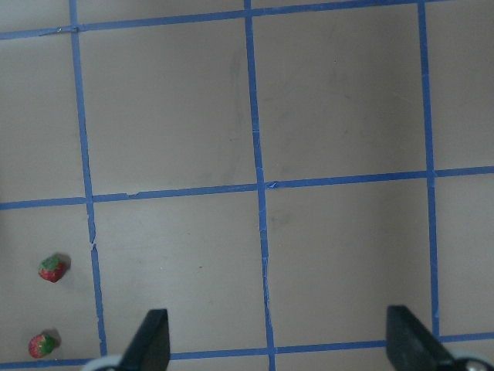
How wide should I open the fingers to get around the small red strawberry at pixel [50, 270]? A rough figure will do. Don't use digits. Thirty-two millimetres
